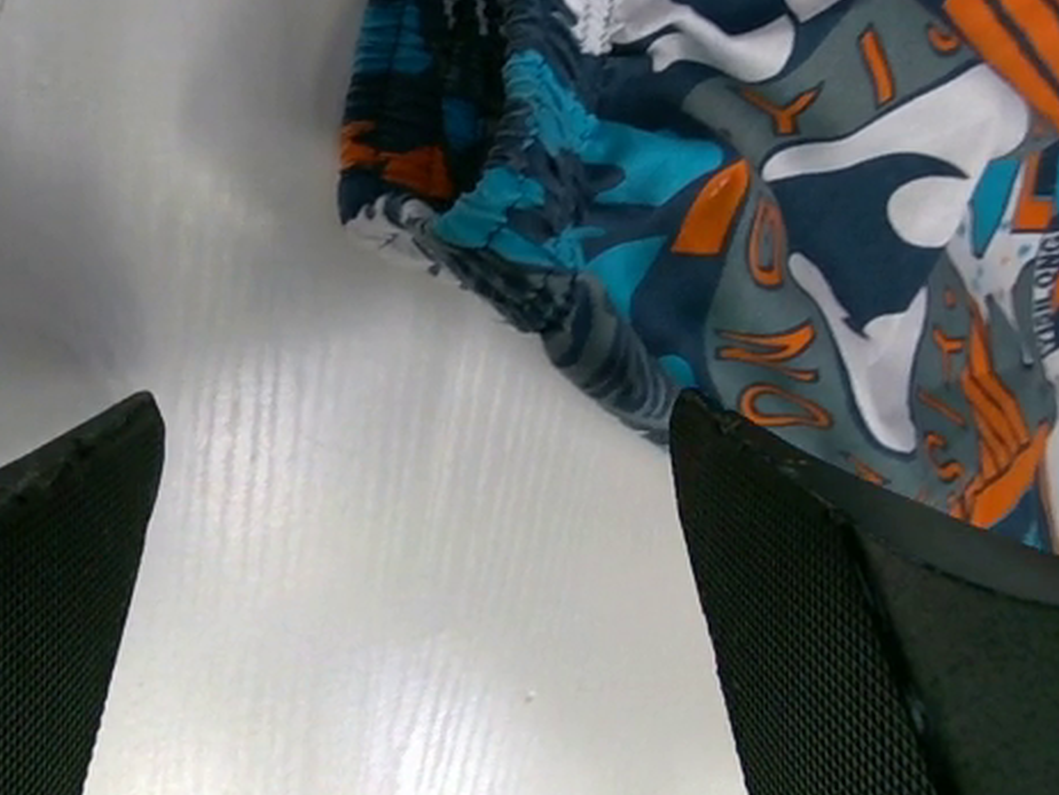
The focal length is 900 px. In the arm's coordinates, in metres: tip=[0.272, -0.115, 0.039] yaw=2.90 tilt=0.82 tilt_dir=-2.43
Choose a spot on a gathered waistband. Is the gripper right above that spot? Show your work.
Gathered waistband: at (542, 138)
Going straight down, the gripper lands at: (336, 367)
Error right in the picture ≈ 0.008 m
Error up in the picture ≈ 0.045 m
Picture right, in the arm's axes = (cos(yaw), sin(yaw)) = (cos(2.90), sin(2.90)) = (-0.971, 0.239)
Picture up, in the arm's axes = (-sin(yaw), cos(yaw)) = (-0.239, -0.971)
Move = error right × picture right + error up × picture up = 0.008 × (-0.971, 0.239) + 0.045 × (-0.239, -0.971) = (-0.019, -0.042) m
New position = tip + move = (0.272, -0.115) + (-0.019, -0.042) = (0.253, -0.157) m
Length of the move = √((-0.019)² + (-0.042)²) = 0.046 m
Lined up (within 0.02 m)? 0.046 ≥ 0.02, so no
